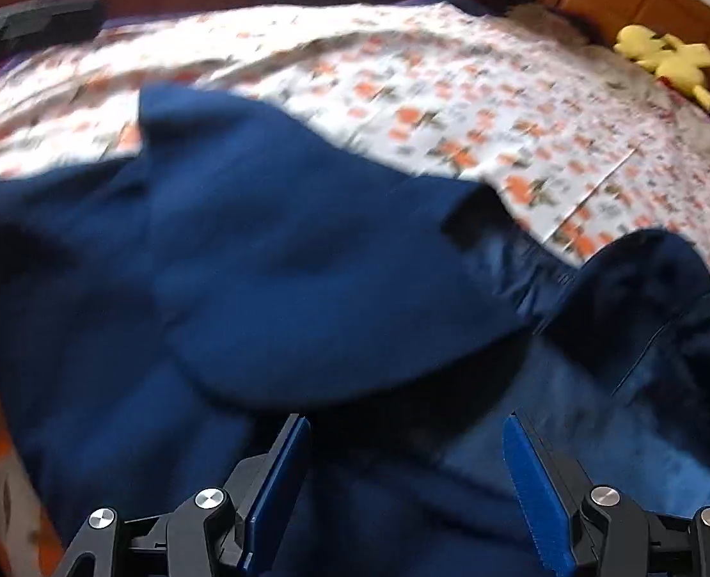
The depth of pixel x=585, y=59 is 999 mm.
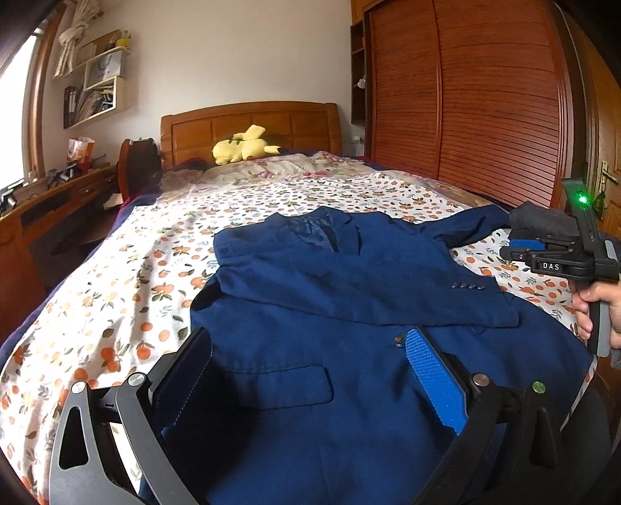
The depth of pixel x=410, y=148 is 1262 mm.
